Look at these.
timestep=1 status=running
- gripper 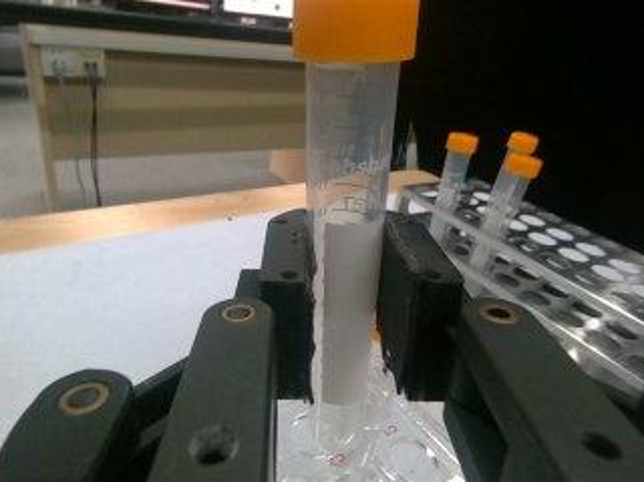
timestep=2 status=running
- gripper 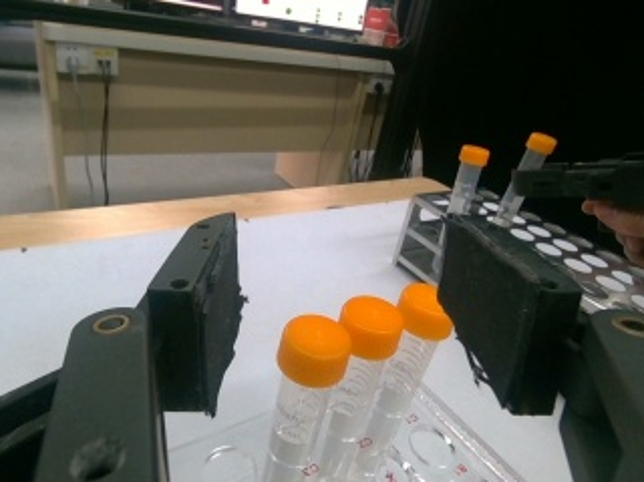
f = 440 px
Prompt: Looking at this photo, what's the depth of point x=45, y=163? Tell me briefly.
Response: Maybe 2.092 m.

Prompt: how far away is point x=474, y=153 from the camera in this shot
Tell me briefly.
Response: 0.348 m from the camera.

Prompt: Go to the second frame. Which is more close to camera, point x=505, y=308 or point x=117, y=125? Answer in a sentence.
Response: That would be point x=505, y=308.

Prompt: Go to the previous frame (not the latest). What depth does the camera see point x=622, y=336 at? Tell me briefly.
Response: Looks like 0.277 m.

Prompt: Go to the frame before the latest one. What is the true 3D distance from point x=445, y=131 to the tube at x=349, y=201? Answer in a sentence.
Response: The distance is about 1.476 m.

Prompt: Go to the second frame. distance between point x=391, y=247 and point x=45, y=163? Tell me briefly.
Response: Roughly 2.224 m.

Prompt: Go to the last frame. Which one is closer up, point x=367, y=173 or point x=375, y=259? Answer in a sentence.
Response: Point x=375, y=259 is closer to the camera.

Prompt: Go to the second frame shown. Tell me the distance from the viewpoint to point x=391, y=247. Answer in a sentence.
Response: The depth is 0.457 m.

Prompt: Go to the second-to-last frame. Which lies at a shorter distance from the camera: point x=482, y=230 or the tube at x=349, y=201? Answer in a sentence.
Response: The closer one is the tube at x=349, y=201.

